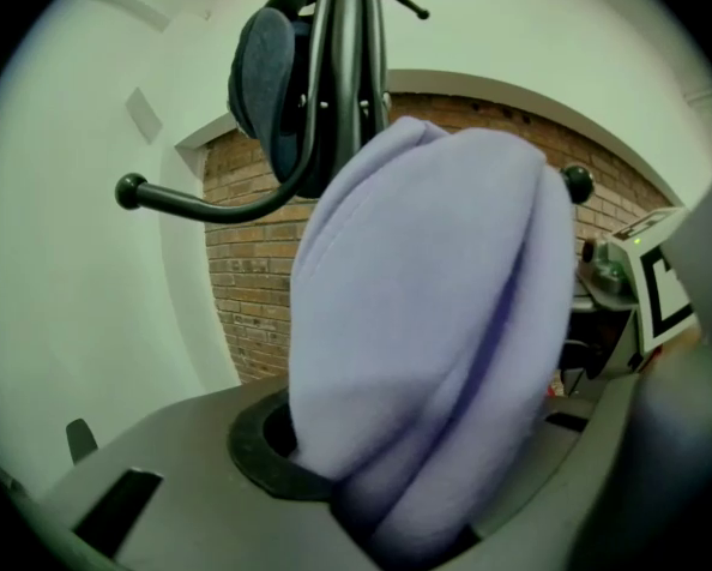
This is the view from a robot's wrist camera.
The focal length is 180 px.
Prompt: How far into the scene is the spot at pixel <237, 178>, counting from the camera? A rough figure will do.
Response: 54 centimeters.

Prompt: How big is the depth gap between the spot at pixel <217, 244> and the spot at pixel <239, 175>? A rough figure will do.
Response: 9 centimeters.

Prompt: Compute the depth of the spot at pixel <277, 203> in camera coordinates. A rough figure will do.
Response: 9 centimeters.

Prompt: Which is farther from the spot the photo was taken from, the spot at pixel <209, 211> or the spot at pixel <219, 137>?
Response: The spot at pixel <219, 137>.

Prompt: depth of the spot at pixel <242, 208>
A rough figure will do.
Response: 8 centimeters.

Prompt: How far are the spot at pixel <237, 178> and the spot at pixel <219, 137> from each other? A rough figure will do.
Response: 24 centimeters.

